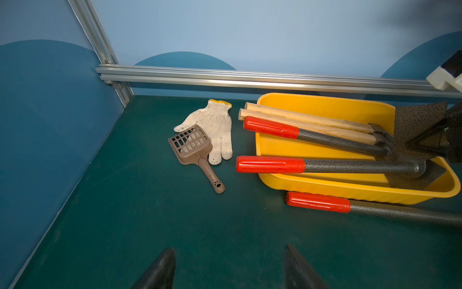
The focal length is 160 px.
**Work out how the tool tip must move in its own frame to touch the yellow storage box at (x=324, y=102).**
About 248 mm to the right, 19 mm up and 363 mm forward.

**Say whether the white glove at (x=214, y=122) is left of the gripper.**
Yes.

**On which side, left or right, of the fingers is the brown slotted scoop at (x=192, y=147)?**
left

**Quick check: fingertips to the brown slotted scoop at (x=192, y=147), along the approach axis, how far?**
272 mm more.

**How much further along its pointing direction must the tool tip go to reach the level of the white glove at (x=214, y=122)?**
364 mm in the pointing direction.

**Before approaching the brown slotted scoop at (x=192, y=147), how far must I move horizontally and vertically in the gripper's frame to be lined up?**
The alignment correction needed for the brown slotted scoop at (x=192, y=147) in the gripper's frame is 80 mm to the left and 58 mm down.

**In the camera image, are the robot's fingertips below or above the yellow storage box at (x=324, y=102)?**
The robot's fingertips appear below the yellow storage box at (x=324, y=102) in the camera image.

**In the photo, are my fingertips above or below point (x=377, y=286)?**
The fingertips appear above point (x=377, y=286) in the photo.

